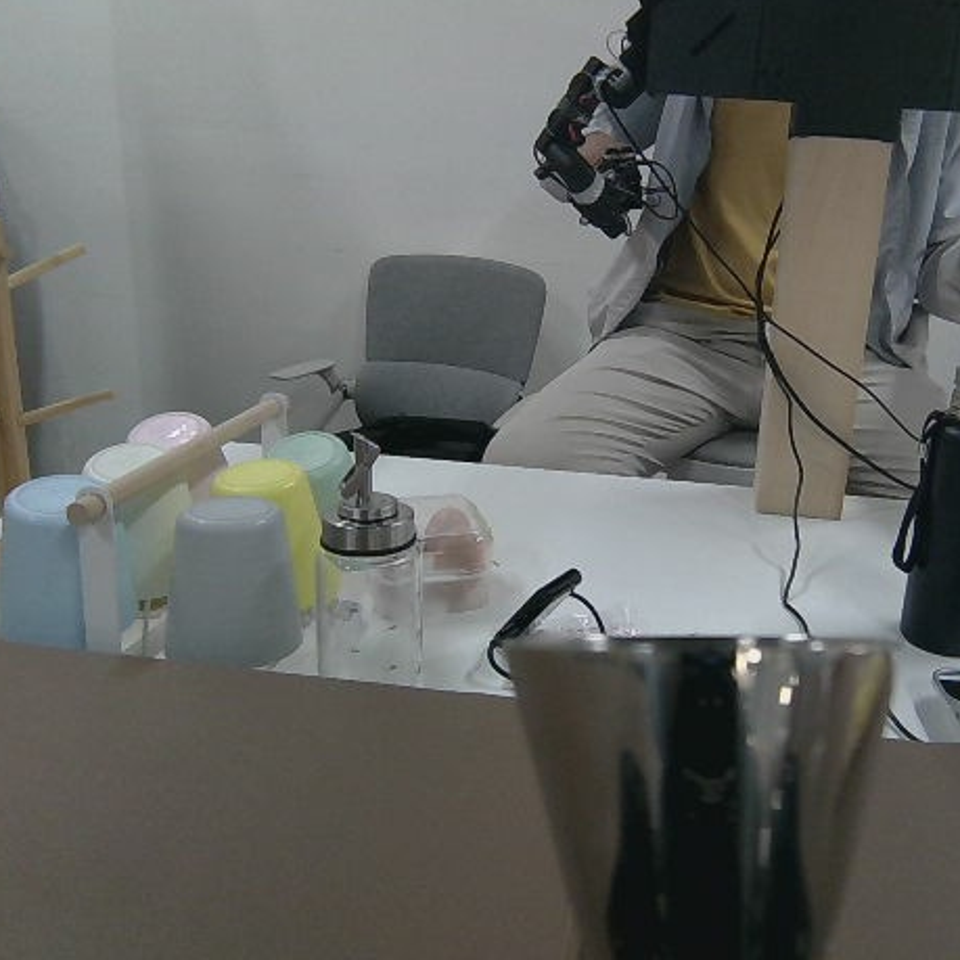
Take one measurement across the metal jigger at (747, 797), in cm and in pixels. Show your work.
True size ≈ 4.6 cm
Opposite edges: (544, 797), (858, 797)
Size in the image = 858 - 544 = 314 px
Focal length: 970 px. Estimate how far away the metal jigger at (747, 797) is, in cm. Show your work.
Distance = focal length · true size / size in the image = 970 · 4.6 / 314 = 14.2 cm
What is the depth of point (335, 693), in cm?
47.7
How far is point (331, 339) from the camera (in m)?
2.374
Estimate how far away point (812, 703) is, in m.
0.136
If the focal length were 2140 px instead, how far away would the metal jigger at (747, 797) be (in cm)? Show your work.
Distance = focal length · true size / size in the image = 2140 · 4.6 / 314 = 31.4 cm
